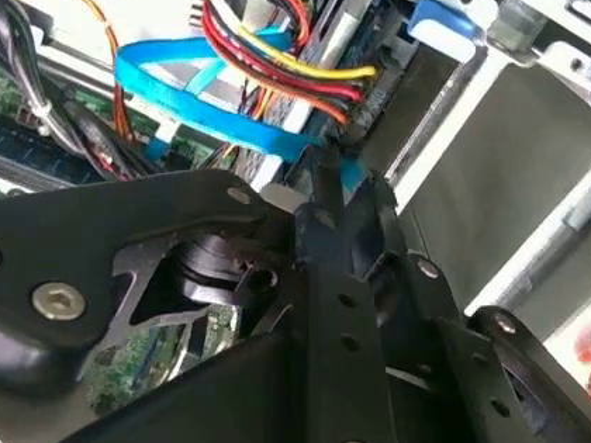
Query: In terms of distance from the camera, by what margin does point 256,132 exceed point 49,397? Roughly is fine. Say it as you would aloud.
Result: Ninety-seven millimetres.
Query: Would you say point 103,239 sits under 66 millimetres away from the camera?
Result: Nope.
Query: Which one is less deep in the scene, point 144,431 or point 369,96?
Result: Point 144,431.
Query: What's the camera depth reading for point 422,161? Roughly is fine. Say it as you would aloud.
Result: One hundred sixty-four millimetres.
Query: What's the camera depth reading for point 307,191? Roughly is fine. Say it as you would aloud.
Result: One hundred thirty-five millimetres.
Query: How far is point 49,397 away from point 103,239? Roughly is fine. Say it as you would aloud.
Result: Twenty-four millimetres.
